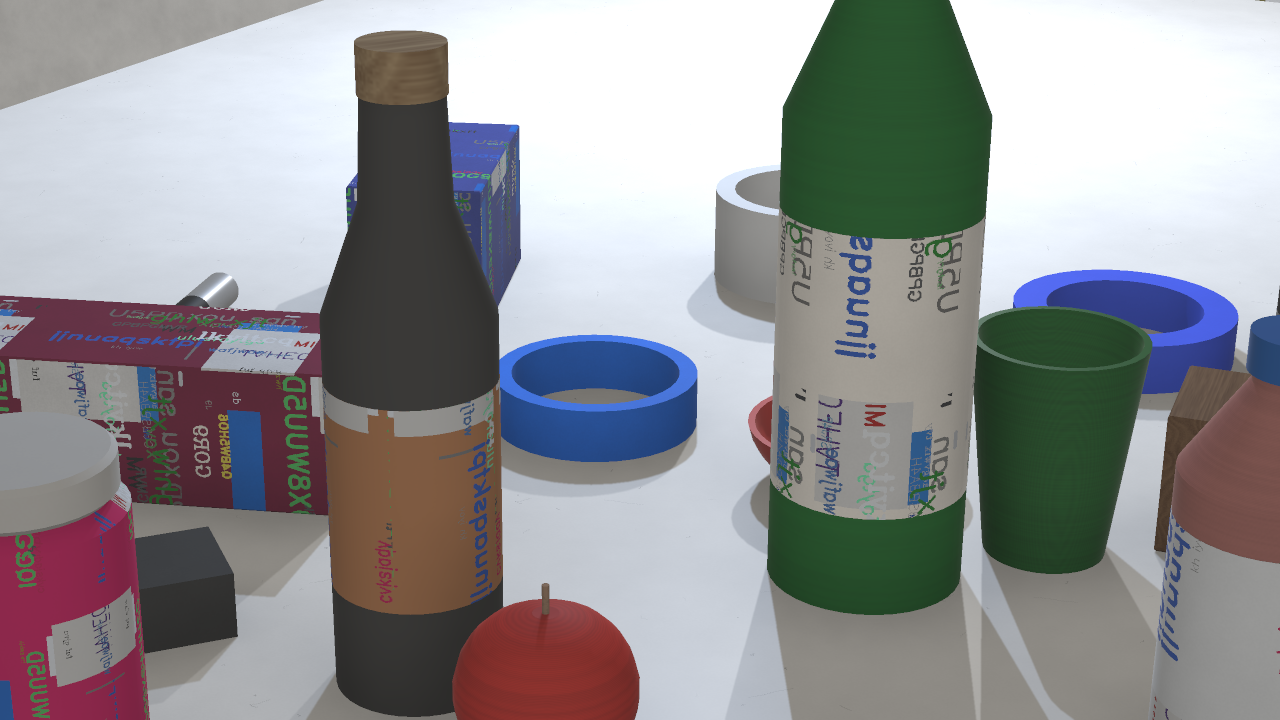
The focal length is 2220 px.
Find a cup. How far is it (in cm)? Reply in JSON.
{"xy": [1054, 431], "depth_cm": 84.4}
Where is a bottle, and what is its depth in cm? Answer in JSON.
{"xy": [409, 398], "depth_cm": 72.5}
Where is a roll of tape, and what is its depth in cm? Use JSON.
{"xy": [597, 422], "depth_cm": 96.2}
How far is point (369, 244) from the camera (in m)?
0.72
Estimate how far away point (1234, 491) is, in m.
0.68
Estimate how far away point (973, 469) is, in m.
0.96
